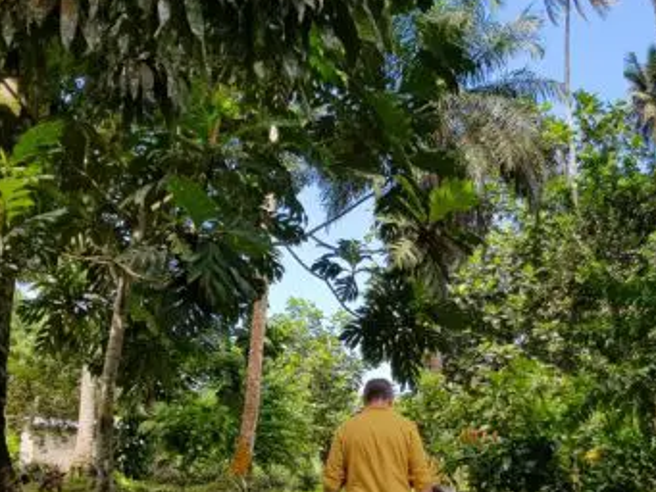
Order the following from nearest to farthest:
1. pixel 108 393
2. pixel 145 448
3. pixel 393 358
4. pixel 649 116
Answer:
pixel 393 358 → pixel 108 393 → pixel 145 448 → pixel 649 116

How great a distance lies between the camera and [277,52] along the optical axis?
14.0 ft

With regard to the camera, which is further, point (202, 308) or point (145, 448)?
point (145, 448)

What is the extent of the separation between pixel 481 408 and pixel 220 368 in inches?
238

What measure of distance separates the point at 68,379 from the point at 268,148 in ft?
54.2

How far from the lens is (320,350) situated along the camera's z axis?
84.1 feet

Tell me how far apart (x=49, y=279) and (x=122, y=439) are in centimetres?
784

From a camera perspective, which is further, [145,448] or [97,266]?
[145,448]

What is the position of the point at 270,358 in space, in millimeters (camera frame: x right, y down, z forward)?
(-1271, 2561, 20720)

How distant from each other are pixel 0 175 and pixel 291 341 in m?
22.0

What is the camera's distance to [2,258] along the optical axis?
6235 millimetres

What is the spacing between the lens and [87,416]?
18.3 meters

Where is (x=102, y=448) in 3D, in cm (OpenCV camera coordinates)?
(-184, 169, 774)

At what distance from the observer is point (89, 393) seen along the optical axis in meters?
18.1

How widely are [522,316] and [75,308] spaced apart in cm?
1416

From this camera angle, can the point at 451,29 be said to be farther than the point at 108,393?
No

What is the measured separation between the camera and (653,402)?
9070mm

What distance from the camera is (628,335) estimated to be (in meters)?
9.30

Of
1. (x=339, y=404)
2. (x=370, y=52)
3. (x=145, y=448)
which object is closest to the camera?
(x=370, y=52)

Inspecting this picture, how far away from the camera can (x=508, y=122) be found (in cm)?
2579

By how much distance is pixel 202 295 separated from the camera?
651cm

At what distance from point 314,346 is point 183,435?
1135 cm

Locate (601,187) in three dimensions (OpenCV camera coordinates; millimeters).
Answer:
(6742, -1466, 21794)
